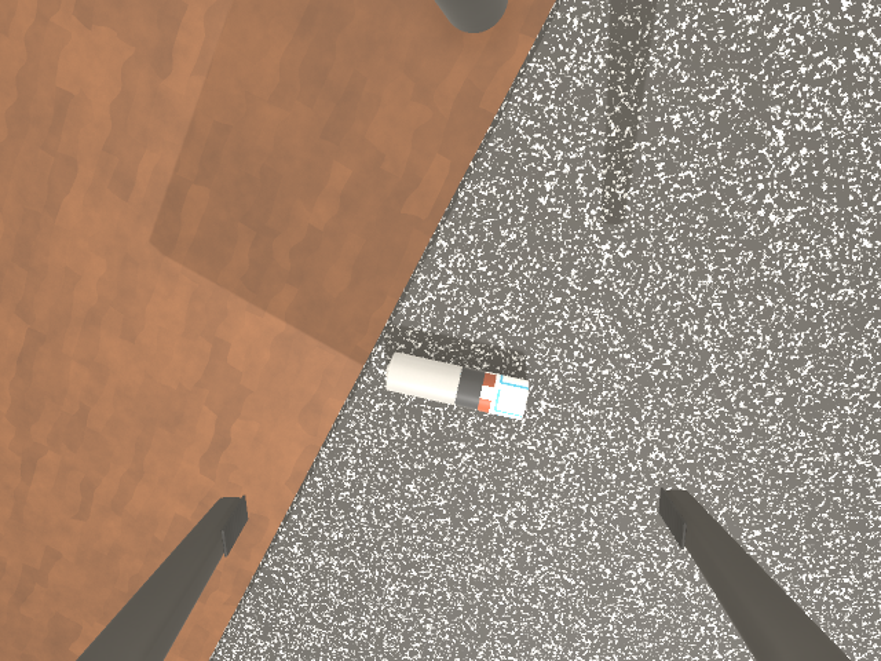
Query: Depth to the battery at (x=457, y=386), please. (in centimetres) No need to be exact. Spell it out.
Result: Twenty-one centimetres.
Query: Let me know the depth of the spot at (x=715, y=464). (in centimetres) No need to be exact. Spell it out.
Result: Twenty-two centimetres.
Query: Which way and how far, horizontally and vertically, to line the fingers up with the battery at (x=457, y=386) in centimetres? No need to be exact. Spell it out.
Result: Zero centimetres right / one centimetre up.
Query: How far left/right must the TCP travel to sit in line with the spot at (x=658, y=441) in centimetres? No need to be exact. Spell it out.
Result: Eight centimetres right.
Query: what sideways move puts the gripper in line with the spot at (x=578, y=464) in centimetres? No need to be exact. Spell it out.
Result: Five centimetres right.
